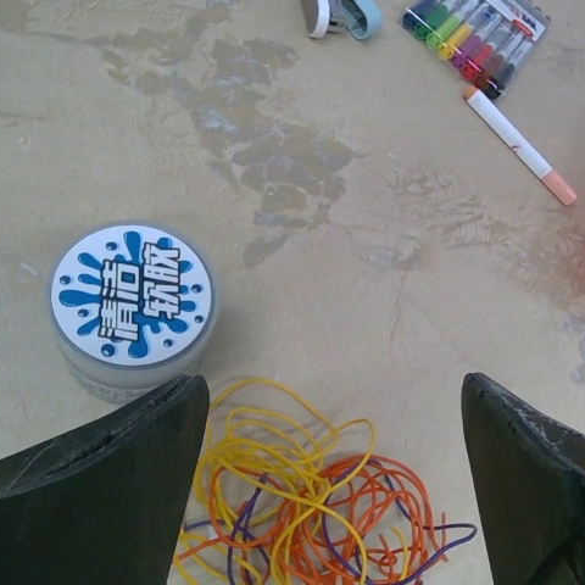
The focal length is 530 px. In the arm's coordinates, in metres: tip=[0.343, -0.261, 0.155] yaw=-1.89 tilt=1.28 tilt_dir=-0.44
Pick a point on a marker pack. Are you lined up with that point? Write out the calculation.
Marker pack: at (483, 35)
Going straight down, the gripper lands at: (242, 452)
Offset right in the picture ≈ 0.165 m
Offset up in the picture ≈ 0.342 m
Picture right, in the arm's axes = (cos(yaw), sin(yaw)) = (cos(-1.89), sin(-1.89)) = (-0.314, -0.949)
Picture up, in the arm's axes = (-sin(yaw), cos(yaw)) = (0.949, -0.314)
Move = offset right · picture right + offset up · picture up = 0.165 · (-0.314, -0.949) + 0.342 · (0.949, -0.314) = (0.273, -0.264) m
New position = tip + move = (0.343, -0.261) + (0.273, -0.264) = (0.616, -0.525) m
Distance to move = √(0.273² + (-0.264)²) = 0.380 m
Lined up (within 0.02 m)? 0.380 ≥ 0.02, so no
